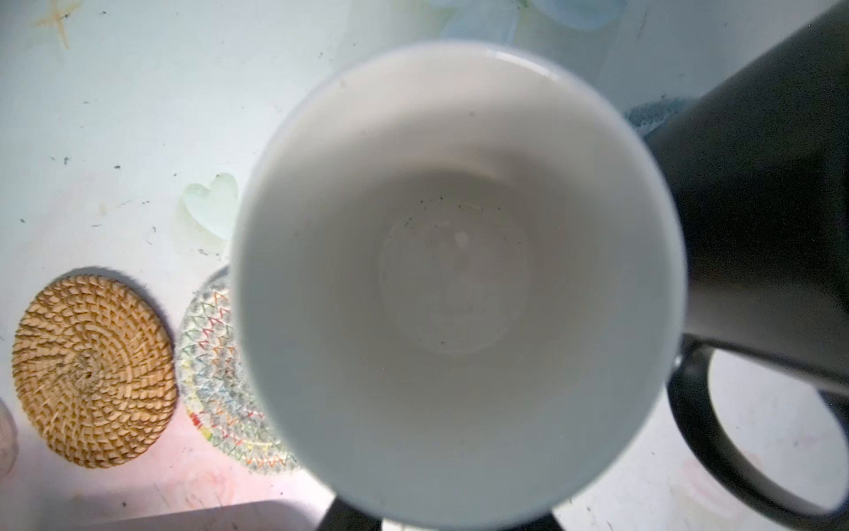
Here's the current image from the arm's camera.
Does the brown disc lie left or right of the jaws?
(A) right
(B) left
B
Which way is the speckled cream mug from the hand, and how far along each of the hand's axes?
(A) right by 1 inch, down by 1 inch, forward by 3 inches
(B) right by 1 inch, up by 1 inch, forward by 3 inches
B
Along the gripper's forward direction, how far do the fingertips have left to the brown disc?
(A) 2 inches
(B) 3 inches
B
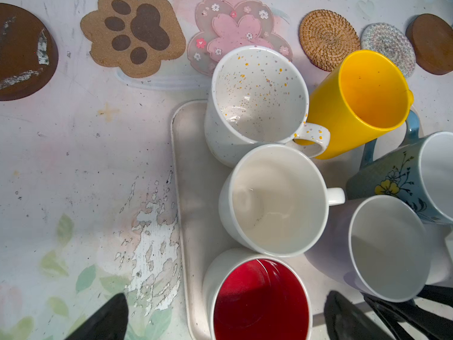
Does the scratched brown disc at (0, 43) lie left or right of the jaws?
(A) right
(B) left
B
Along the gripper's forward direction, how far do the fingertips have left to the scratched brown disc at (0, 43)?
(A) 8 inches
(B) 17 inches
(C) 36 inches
A
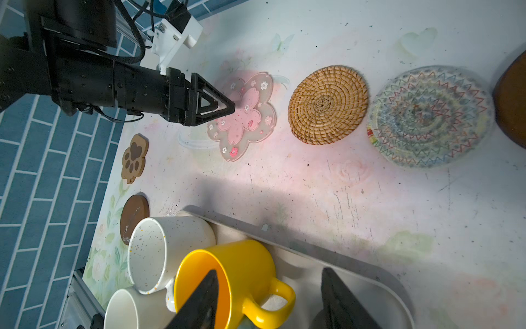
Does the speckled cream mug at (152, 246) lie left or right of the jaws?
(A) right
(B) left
B
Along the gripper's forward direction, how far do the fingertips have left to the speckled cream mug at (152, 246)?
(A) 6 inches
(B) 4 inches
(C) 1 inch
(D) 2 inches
A
